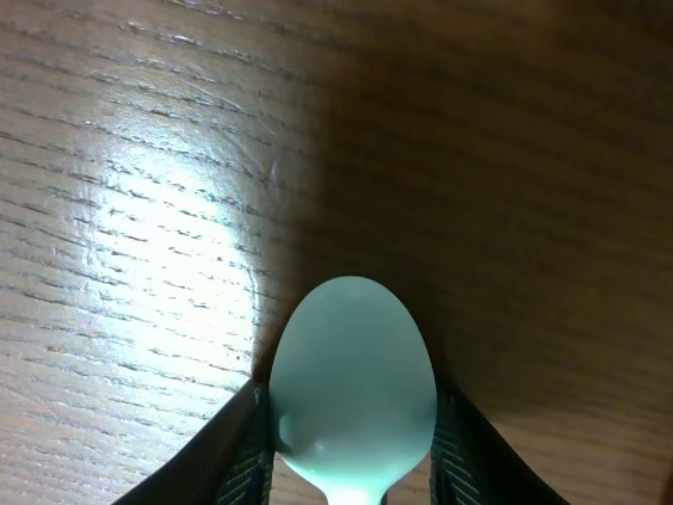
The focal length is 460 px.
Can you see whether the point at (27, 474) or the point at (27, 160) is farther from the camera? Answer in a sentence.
That's the point at (27, 474).
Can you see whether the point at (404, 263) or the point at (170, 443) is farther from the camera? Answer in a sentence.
That's the point at (170, 443).
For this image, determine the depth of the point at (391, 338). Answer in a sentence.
It's 3.2 inches away.
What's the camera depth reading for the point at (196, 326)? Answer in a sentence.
It's 3.5 inches away.
